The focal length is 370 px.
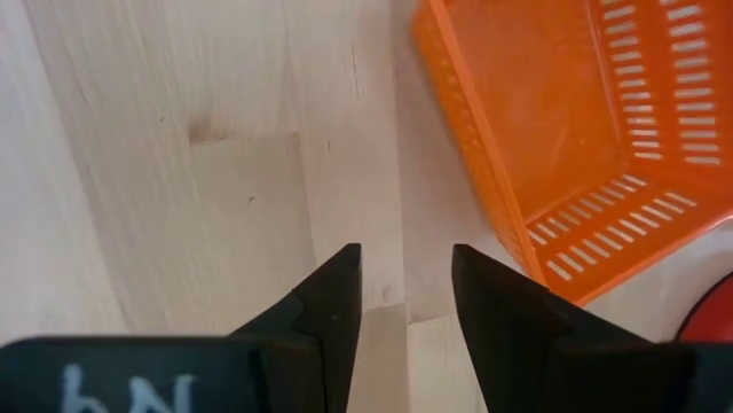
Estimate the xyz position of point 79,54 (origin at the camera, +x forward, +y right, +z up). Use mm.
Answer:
(137, -107, 57)

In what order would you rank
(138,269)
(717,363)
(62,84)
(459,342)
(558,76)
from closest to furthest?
(717,363) → (62,84) → (138,269) → (558,76) → (459,342)

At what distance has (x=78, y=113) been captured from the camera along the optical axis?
14.2 centimetres

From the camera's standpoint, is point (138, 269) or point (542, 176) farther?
point (542, 176)

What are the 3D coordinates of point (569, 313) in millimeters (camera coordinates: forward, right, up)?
(68, 38, -20)

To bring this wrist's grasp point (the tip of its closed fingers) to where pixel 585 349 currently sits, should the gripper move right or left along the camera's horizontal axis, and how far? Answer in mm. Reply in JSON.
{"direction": "right", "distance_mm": 23}

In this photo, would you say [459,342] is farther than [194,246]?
Yes

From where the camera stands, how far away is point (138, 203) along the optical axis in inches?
6.14

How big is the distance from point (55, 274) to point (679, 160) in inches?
11.43

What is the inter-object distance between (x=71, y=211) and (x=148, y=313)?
5.5 cm

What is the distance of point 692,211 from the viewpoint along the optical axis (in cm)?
16.9

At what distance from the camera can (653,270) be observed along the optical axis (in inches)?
9.55

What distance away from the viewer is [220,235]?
16.8cm

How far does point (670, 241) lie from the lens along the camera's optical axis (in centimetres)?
16.2

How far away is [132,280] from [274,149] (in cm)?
8.6

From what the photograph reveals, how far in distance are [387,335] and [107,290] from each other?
0.138 metres

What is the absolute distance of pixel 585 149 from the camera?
204mm

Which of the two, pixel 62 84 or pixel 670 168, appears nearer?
pixel 62 84

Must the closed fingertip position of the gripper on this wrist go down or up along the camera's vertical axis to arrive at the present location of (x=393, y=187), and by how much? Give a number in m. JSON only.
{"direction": "up", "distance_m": 0.028}

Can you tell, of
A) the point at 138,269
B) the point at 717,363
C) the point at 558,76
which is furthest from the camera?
the point at 558,76

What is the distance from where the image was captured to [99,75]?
140mm

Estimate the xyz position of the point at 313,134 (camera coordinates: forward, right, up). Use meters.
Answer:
(0.167, -0.023, 0.032)

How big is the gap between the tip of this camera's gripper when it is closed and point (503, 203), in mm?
57

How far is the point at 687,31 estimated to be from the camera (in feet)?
0.521

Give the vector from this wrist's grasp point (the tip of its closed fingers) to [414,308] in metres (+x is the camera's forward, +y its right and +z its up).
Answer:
(0.096, 0.017, -0.037)

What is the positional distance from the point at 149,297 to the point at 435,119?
0.514 ft

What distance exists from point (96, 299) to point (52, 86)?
8.9cm
